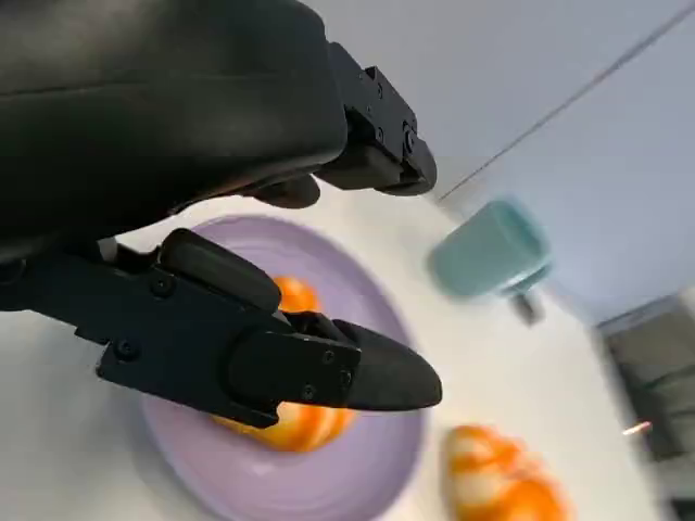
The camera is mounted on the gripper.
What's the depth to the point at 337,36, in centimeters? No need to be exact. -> 40 cm
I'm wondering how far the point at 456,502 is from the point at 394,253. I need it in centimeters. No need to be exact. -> 22 cm
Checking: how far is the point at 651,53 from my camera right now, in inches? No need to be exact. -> 15 in
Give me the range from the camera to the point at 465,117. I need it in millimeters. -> 451 mm
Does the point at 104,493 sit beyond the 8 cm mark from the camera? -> yep
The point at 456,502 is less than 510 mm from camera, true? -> yep
